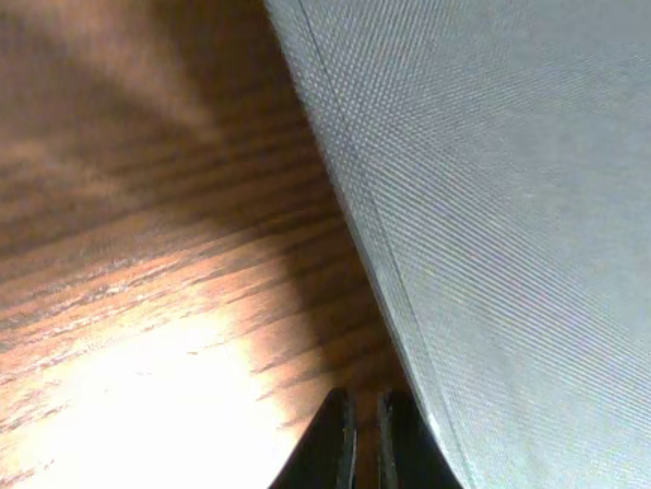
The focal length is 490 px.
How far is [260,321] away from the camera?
152mm

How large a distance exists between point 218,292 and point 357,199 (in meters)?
0.064

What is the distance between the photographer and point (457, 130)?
0.356 feet

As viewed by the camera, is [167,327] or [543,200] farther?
[167,327]

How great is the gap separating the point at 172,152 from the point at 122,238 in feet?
0.086

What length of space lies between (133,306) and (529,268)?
0.335 ft

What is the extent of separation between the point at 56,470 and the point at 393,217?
0.342 feet

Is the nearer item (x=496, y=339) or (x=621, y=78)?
(x=496, y=339)

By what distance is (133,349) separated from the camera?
0.134 m

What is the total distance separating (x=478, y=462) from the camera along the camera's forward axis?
103mm

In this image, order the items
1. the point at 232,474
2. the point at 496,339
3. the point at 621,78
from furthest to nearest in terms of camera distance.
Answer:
the point at 232,474
the point at 621,78
the point at 496,339

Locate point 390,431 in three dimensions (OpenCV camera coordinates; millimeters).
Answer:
(10, 28, 74)

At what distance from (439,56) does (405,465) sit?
86mm

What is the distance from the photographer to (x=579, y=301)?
0.389 ft

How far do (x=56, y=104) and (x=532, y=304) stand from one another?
124 mm

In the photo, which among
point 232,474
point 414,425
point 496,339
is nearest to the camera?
point 414,425

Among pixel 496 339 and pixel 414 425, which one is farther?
pixel 496 339

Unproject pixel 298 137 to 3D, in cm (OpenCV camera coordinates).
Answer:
(-0.8, -3.4, 15.5)

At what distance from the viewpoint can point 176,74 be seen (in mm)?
137

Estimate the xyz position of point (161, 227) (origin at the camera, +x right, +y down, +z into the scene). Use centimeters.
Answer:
(-4.4, -0.4, 13.6)

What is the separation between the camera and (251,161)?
0.148m

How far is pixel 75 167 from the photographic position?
0.413ft

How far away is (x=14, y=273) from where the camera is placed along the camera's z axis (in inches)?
4.75
